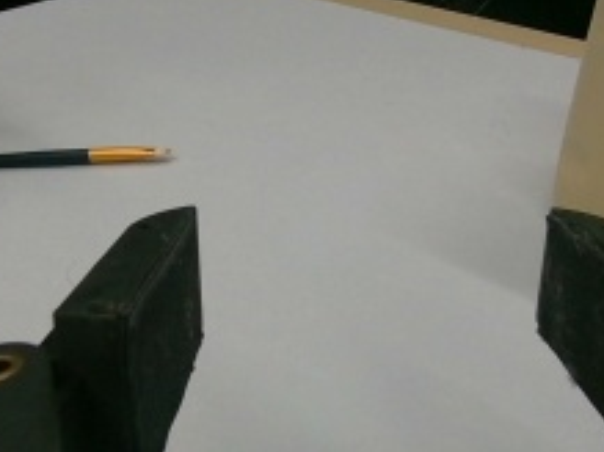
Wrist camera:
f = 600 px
(1) Which has more distance from the camera: the spot at pixel (442,31) or the pencil @ (26,161)?
Solution: the spot at pixel (442,31)
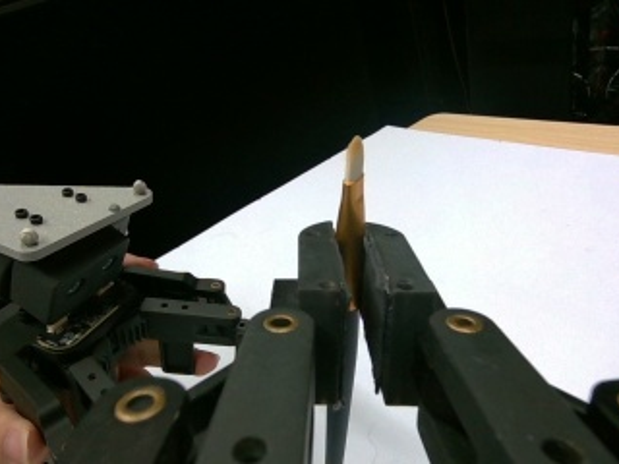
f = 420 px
(2) Which has more distance from the camera: the spot at pixel (563,140) or the spot at pixel (573,265)?
Solution: the spot at pixel (563,140)
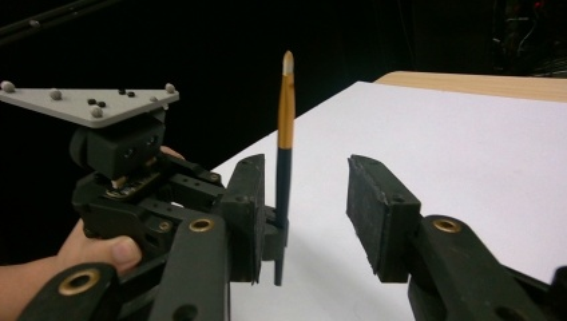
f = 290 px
(3) Which has more distance from the camera: the brush @ (286,134) or the spot at pixel (518,66)?
Solution: the spot at pixel (518,66)
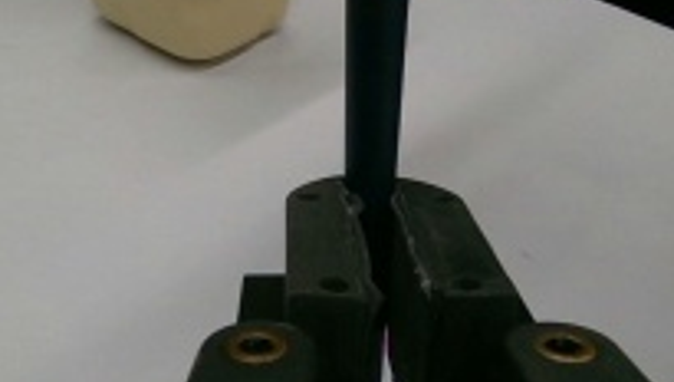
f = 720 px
(4) Which has more distance from the camera: the spot at pixel (547,123) or the spot at pixel (655,57)?
Solution: the spot at pixel (655,57)
